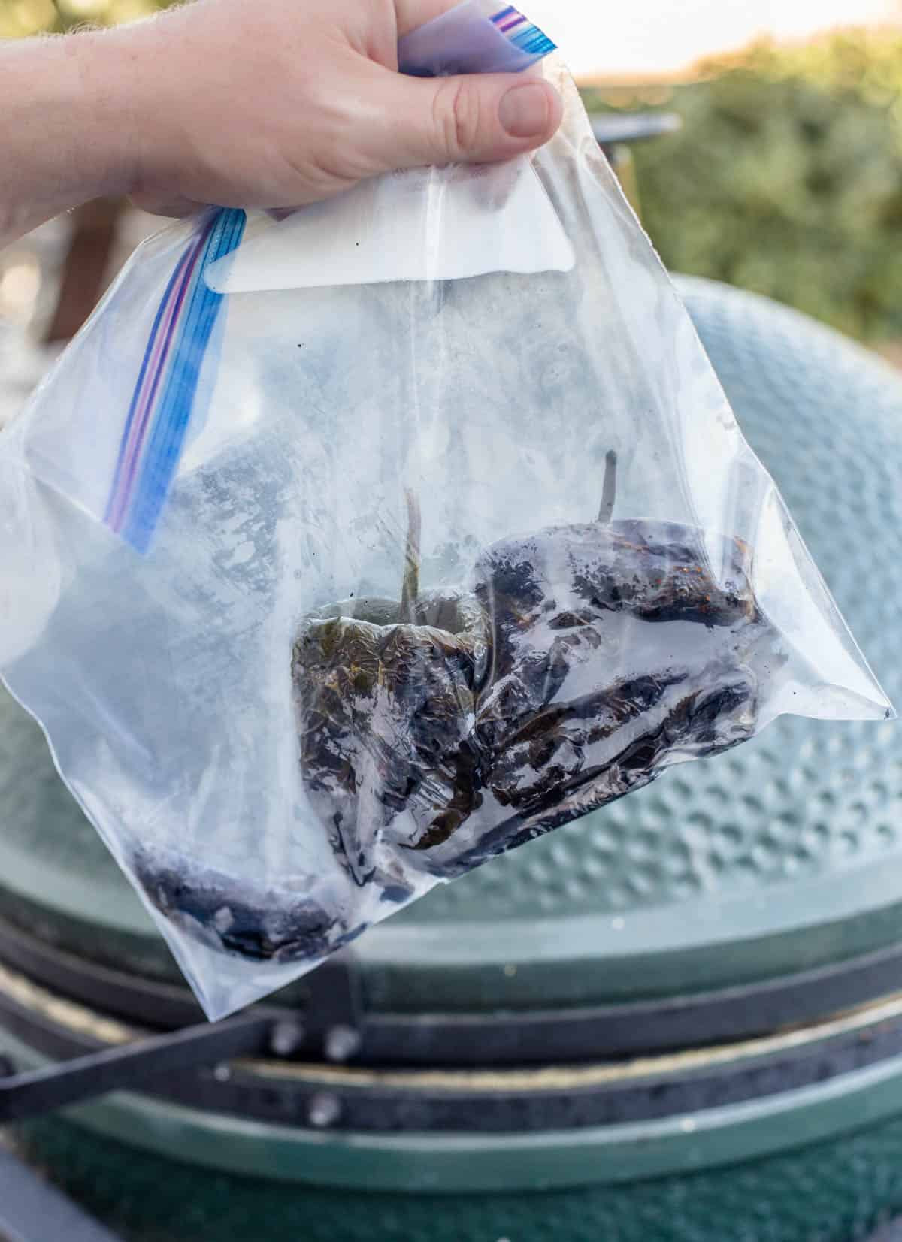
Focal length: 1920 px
the spot at x=437, y=686 to the pepper stem located at x=411, y=560 straight line: 48 mm
more distant: the spot at x=437, y=686 or the spot at x=440, y=953: The spot at x=440, y=953
measured depth of the pepper stem located at x=411, y=560: 599 mm
dist the spot at x=440, y=953 to the spot at x=441, y=306: 268 mm
the spot at x=441, y=306 range from camera: 593 mm
the spot at x=337, y=82 camera range: 544 mm
